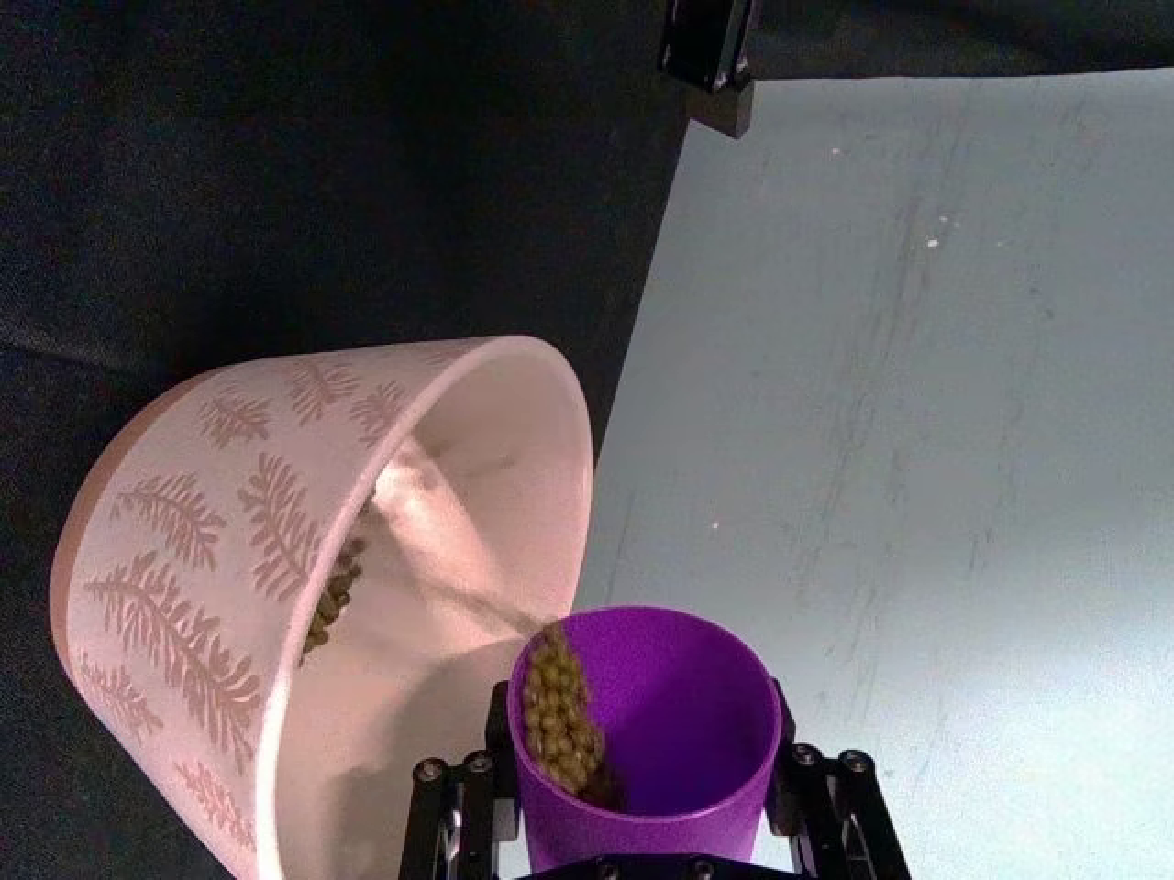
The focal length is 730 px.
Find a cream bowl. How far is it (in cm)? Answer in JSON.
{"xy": [277, 607], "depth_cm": 11.1}
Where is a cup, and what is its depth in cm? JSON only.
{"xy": [642, 736], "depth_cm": 16.8}
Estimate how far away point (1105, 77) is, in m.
0.68
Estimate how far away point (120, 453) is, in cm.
15.2
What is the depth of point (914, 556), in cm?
66.9
